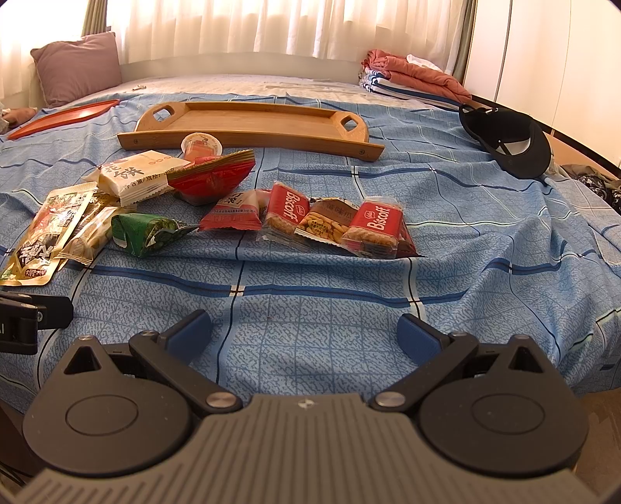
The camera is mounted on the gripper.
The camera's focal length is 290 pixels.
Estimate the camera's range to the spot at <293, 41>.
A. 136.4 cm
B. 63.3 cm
A. 136.4 cm
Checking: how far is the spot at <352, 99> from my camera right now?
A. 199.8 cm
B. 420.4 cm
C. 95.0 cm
C. 95.0 cm
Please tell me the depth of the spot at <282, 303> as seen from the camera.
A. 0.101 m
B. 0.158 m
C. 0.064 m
B. 0.158 m
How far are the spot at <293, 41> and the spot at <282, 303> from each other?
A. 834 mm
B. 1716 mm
B. 1716 mm
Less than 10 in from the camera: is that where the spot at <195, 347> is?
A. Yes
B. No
A. Yes
